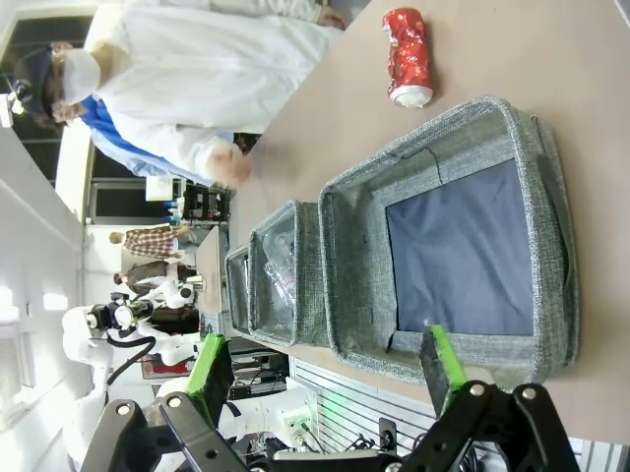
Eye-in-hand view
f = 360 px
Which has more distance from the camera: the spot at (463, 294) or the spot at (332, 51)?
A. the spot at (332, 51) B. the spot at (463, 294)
A.

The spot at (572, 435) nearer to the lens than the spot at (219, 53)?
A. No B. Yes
B.

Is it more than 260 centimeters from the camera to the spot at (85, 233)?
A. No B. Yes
B.

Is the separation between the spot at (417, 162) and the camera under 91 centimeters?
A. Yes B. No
A.

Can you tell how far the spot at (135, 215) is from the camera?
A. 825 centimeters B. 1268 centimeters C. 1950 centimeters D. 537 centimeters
D.

